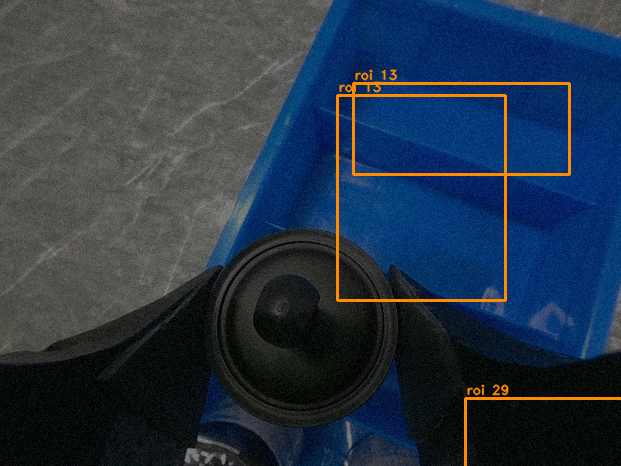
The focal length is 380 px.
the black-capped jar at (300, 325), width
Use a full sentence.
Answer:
The breadth of the black-capped jar at (300, 325) is about 0.060 m.
